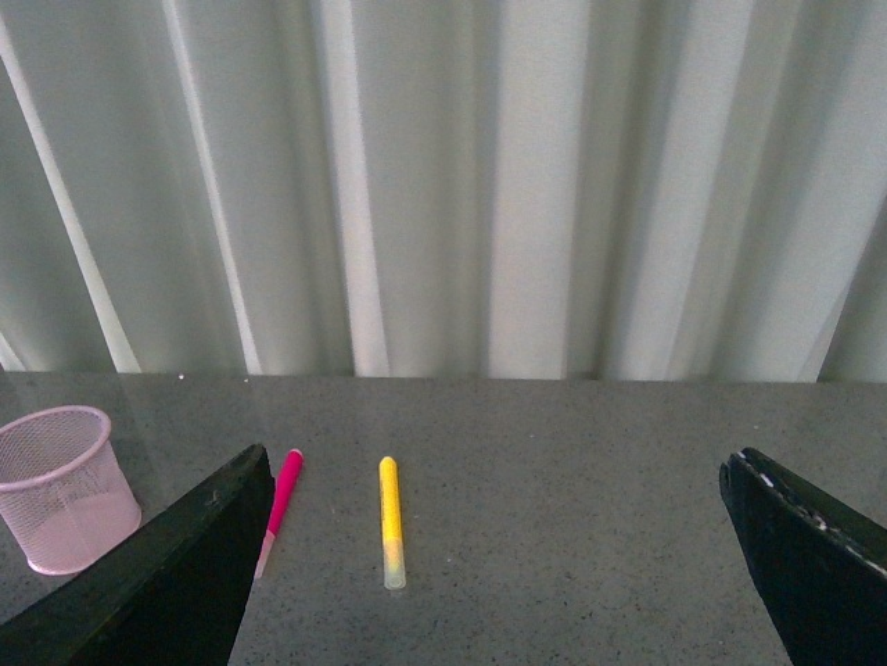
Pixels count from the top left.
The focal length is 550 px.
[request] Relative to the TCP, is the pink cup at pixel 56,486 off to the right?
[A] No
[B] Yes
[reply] A
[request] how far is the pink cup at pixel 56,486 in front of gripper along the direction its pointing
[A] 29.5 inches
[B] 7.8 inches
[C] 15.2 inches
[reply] B
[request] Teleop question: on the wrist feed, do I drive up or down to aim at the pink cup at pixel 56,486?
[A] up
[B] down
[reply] B
